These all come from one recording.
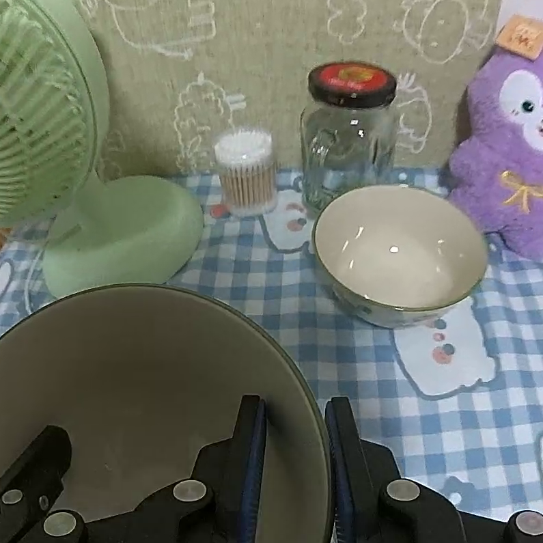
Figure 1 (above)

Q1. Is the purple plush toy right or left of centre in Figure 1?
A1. right

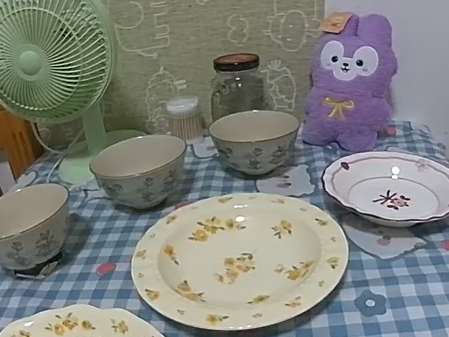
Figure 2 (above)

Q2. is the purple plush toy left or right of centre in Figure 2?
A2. right

